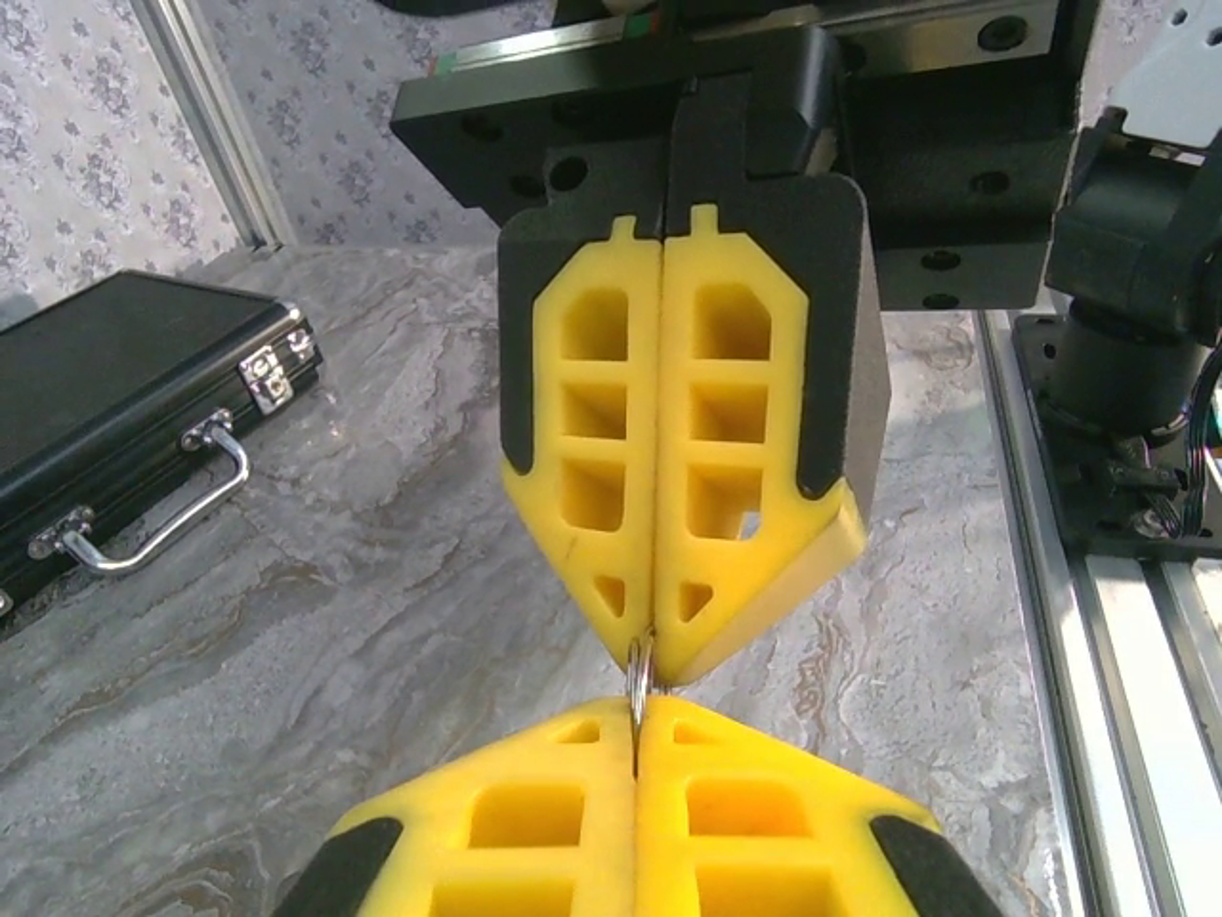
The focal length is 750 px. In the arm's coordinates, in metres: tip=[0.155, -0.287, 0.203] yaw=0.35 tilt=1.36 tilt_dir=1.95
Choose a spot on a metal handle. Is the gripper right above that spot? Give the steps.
Metal handle: pixel (65, 539)
Going straight down, the gripper lands: below the image
Error right in the image ≈ -0.320 m
Error up in the image ≈ 0.229 m
Image right, in the arm's axes = (cos(yaw), sin(yaw)) = (cos(0.35), sin(0.35)) = (0.939, 0.343)
Image up, in the arm's axes = (-sin(yaw), cos(yaw)) = (-0.343, 0.939)
Move = error right × image right + error up × image up = -0.320 × (0.939, 0.343) + 0.229 × (-0.343, 0.939) = (-0.379, 0.105) m
Target = tip + move = (0.155, -0.287) + (-0.379, 0.105) = (-0.224, -0.182) m
Distance to move = √((-0.379)² + 0.105²) = 0.393 m
Lined up (within 0.02 m)? 0.393 ≥ 0.02, so no
